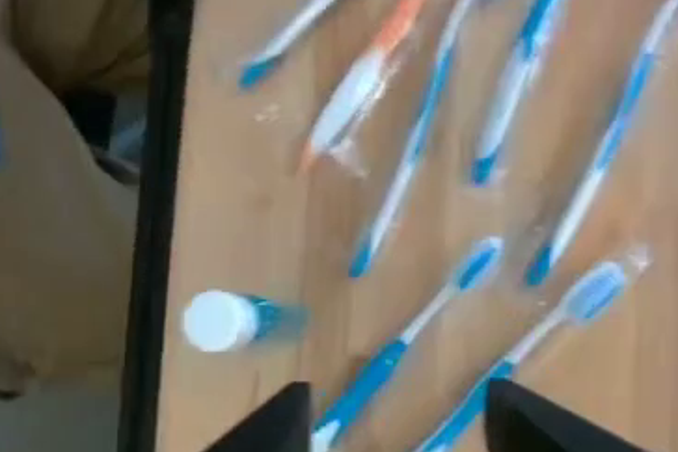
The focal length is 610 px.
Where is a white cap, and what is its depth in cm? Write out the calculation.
Position in the image: (220, 313)
Opposite edges: (220, 291), (220, 350)
Size in the image = 350 − 291 = 59 px
Physical size ≈ 2.2 cm
Distance = focal length × physical size ÷ size in the image = 610 × 2.2 ÷ 59 = 22.7 cm
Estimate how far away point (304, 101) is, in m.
0.311
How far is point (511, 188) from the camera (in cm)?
29.1
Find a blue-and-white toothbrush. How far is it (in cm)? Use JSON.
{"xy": [602, 285], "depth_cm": 27.4}
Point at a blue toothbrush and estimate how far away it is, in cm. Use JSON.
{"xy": [449, 38], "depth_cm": 29.4}
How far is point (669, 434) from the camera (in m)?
0.275
